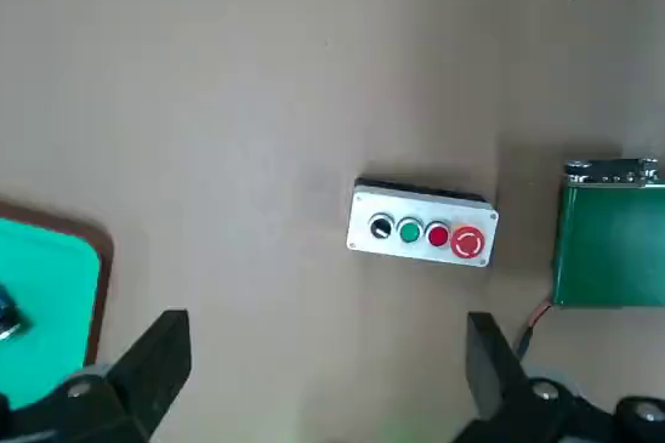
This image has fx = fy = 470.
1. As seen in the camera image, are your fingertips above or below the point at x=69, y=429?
above
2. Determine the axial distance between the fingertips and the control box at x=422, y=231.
approximately 38.8 centimeters
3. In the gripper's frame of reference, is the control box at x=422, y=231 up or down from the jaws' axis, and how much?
7.4 centimeters down
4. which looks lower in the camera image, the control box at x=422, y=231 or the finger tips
the finger tips
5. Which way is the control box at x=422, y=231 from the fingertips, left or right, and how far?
7.9 centimeters to the right
